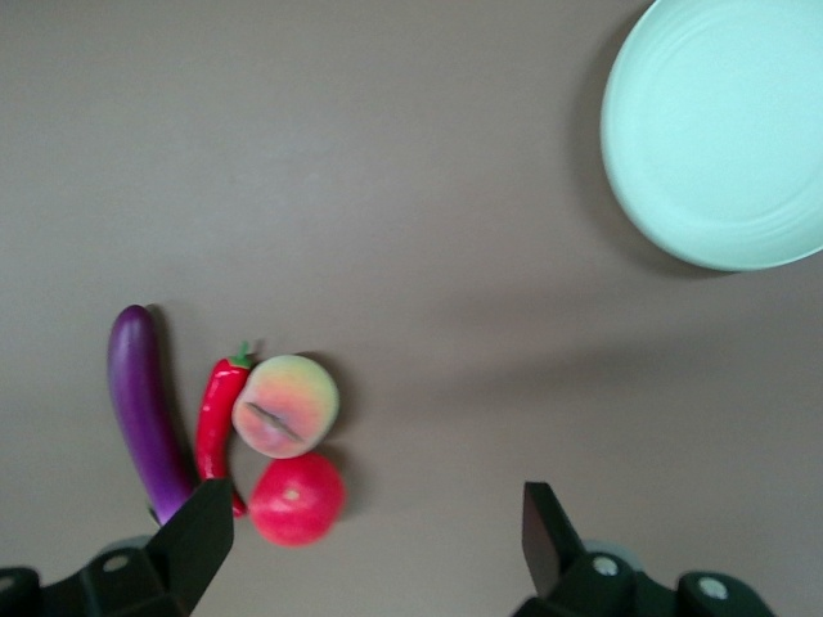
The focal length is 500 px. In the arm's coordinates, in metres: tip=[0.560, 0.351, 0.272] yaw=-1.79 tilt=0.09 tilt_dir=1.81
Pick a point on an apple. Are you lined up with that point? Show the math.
Apple: at (297, 499)
Going straight down, the gripper lands at: (423, 331)
Error right in the image ≈ -0.097 m
Error up in the image ≈ -0.124 m
Image right, in the arm's axes = (cos(yaw), sin(yaw)) = (cos(-1.79), sin(-1.79)) = (-0.217, -0.976)
Image up, in the arm's axes = (-sin(yaw), cos(yaw)) = (0.976, -0.217)
Move = error right * image right + error up * image up = -0.097 * (-0.217, -0.976) + (-0.124) * (0.976, -0.217) = (-0.100, 0.122) m
Target = tip + move = (0.560, 0.351) + (-0.100, 0.122) = (0.460, 0.473) m
Length of the move = sqrt((-0.100)^2 + 0.122^2) = 0.158 m
Lined up (within 0.02 m)? 0.158 >= 0.02, so no
